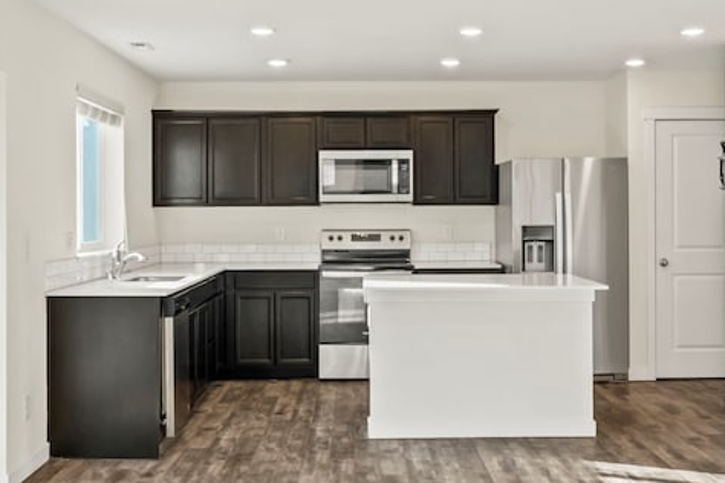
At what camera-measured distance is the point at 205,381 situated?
19.6 ft

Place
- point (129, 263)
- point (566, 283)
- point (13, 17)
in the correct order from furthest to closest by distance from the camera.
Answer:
point (129, 263) → point (566, 283) → point (13, 17)

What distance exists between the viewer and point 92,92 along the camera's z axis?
5.34 metres

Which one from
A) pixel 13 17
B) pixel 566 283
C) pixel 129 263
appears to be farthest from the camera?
pixel 129 263

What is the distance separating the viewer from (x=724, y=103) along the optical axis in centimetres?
654

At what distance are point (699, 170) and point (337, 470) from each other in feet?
12.9

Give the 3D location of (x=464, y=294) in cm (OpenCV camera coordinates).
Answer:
(58, 30, 484)

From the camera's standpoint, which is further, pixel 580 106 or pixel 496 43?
pixel 580 106

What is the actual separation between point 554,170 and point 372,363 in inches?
94.0

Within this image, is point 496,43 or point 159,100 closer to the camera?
point 496,43

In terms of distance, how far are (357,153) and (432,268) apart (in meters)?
1.11

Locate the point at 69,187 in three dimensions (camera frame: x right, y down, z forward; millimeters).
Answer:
(-1669, -311, 4921)

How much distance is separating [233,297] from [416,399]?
87.8 inches

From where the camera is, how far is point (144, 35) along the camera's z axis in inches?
205

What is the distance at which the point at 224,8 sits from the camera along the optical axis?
14.8 feet

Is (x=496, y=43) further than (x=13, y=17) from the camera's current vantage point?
Yes

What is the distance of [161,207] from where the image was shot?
23.5 feet

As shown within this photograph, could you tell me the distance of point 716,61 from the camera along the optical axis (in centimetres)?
611

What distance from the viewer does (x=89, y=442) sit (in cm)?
461

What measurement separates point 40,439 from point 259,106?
140 inches

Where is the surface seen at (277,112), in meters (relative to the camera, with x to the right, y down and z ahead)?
(-0.69, -1.05, 6.97)

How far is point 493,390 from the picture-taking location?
494 cm

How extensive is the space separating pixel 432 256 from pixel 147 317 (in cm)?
316
